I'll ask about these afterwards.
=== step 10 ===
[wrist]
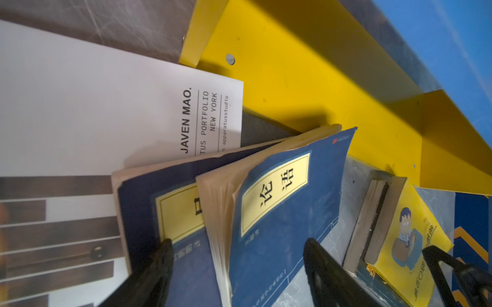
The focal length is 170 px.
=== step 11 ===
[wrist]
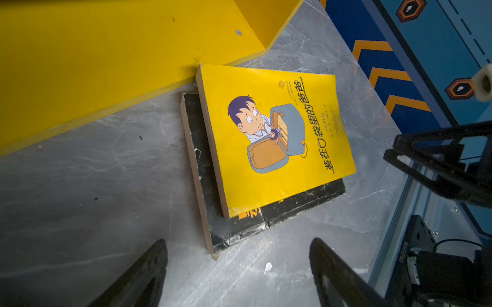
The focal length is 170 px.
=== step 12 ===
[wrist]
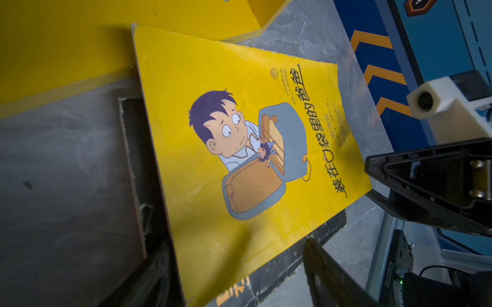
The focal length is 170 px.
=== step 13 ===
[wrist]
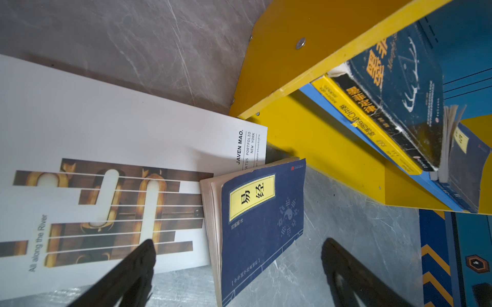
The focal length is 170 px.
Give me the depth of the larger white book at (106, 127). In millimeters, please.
163 mm.
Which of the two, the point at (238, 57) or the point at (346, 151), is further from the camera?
The point at (346, 151).
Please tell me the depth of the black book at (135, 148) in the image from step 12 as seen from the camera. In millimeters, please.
94 mm.
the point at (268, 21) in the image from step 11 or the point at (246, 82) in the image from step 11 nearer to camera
The point at (246, 82) in the image from step 11.
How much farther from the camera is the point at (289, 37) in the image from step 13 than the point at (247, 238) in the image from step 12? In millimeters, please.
75 mm.
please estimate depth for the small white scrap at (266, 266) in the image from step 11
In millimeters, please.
185 mm.
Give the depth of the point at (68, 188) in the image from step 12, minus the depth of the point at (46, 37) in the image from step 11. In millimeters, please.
-53 mm.
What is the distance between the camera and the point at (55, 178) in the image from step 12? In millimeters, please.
89 mm.
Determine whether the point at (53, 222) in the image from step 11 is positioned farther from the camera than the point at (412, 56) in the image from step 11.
No.
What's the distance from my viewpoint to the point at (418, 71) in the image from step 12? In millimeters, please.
371 mm.
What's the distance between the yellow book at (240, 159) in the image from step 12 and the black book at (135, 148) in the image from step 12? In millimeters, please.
62 mm.
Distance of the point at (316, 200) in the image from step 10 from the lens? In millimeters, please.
191 mm.
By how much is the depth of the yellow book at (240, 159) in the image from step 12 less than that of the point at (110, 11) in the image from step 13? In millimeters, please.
91 mm.
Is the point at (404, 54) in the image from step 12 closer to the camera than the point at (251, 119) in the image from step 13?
No.
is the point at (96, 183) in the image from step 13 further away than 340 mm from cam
No.
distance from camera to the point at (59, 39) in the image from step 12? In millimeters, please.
91 mm.
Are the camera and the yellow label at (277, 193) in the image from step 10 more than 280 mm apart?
No.
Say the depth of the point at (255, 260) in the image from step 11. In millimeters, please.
182 mm.
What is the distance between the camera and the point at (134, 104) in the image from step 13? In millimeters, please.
175 mm.
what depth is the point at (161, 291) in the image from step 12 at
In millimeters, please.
79 mm.
